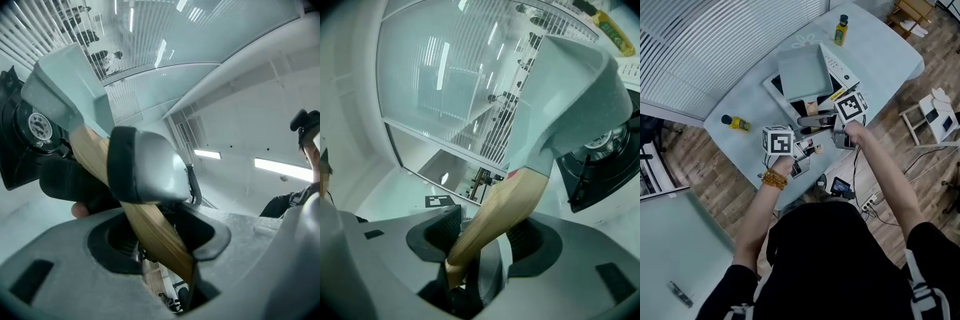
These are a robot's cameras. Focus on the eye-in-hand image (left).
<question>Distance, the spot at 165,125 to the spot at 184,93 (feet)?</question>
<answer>7</answer>
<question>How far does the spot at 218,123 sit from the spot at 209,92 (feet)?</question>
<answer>3</answer>
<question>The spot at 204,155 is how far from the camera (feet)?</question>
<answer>9</answer>
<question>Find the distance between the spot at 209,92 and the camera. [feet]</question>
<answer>6</answer>
